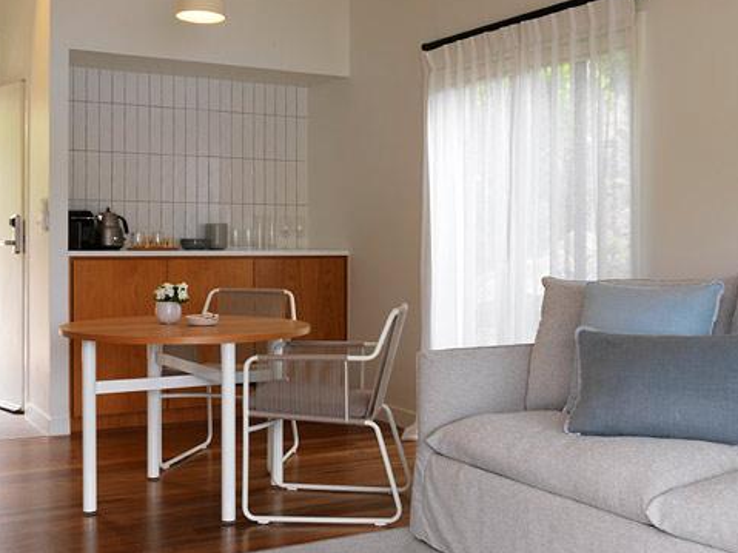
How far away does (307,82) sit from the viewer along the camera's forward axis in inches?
268

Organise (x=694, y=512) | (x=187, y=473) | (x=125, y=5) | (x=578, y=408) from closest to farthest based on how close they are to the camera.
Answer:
(x=694, y=512) → (x=578, y=408) → (x=187, y=473) → (x=125, y=5)

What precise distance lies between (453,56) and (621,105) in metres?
1.25

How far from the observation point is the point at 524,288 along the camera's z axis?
4865 millimetres

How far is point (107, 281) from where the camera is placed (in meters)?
5.86

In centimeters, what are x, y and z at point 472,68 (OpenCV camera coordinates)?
(50, -100, 526)

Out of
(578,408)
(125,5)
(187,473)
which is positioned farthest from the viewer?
(125,5)

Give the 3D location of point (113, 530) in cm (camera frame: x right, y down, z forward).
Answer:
(-89, 89, 376)

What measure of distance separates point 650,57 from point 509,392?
160 cm

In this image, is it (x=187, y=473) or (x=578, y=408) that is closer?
(x=578, y=408)

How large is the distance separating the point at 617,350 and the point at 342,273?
3640 mm

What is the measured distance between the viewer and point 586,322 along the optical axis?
3418 mm

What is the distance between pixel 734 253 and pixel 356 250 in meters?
2.90

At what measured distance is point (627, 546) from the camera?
2.65m

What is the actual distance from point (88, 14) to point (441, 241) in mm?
2197

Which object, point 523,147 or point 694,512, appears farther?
point 523,147

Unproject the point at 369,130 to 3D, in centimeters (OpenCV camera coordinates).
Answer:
(0, -85, 633)

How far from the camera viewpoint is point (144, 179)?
6645 millimetres

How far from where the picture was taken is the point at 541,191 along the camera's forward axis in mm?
4794

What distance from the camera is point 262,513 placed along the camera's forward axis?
398 centimetres

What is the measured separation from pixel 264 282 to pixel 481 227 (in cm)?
172

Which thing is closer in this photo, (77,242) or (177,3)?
(177,3)

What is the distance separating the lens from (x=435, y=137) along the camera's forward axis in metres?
5.52
